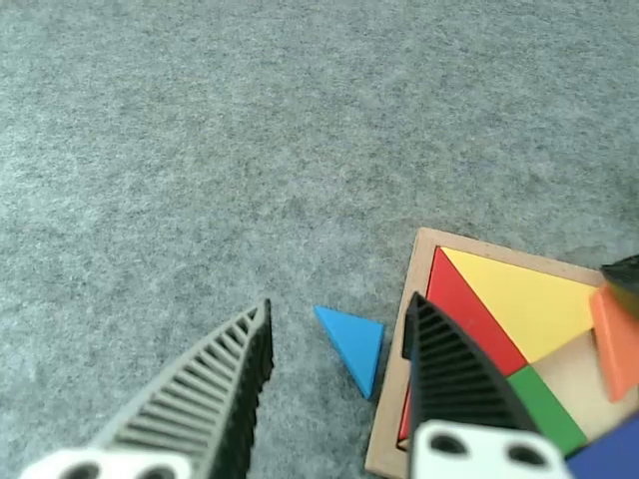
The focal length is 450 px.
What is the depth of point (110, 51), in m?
0.315
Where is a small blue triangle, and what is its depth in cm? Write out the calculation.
Location: (355, 336)
Opposite edges: (339, 353), (382, 328)
Span in the image = sqrt((382 - 339)^2 + (353 - 328)^2) = 50 px
Real span: about 2.3 cm
Distance from the camera = focal length * real span / span in the image = 450 * 2.3 / 50 = 20.7 cm
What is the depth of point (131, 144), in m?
0.272
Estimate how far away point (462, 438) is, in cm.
7.5
